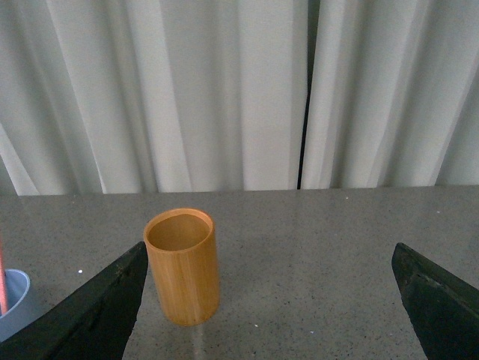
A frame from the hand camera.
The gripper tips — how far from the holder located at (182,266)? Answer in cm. approx. 23.6 centimeters
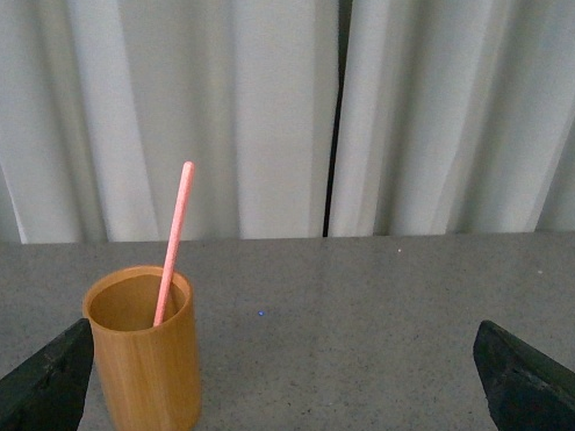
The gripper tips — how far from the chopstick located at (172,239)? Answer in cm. approx. 26.6 centimeters
